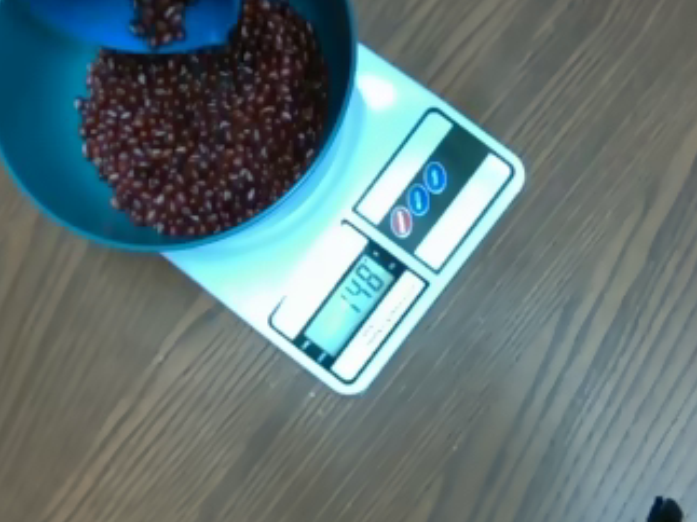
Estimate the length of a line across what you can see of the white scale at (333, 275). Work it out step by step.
Physical size ≈ 15.2 cm
Opposite edges: (260, 330), (441, 99)
Size in the image = √((441 - 260)² + (330 - 99)²) = 293 px
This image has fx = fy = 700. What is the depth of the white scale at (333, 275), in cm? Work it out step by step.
Depth = focal length · physical size / size in the image = 700 · 15.2 / 293 = 36.3 cm
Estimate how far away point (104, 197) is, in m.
0.349
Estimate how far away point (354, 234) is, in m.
0.363
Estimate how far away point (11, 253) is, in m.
0.412
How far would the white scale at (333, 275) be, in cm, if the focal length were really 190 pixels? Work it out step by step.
Depth = focal length · physical size / size in the image = 190 · 15.2 / 293 = 9.9 cm
